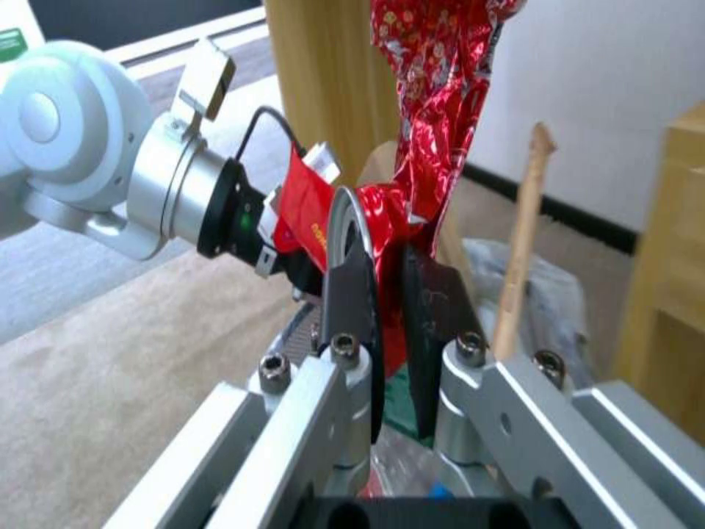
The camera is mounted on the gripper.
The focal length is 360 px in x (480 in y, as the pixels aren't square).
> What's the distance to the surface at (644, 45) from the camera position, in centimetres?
I'd say 78.0 centimetres.
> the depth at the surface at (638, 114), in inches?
That's 32.8 inches.
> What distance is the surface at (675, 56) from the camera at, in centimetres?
I'd estimate 74.2 centimetres.
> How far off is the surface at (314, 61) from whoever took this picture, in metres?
About 0.794 metres from the camera.
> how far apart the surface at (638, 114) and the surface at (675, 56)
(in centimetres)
Roughly 11.0 centimetres.
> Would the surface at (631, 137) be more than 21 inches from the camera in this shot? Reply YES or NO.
YES
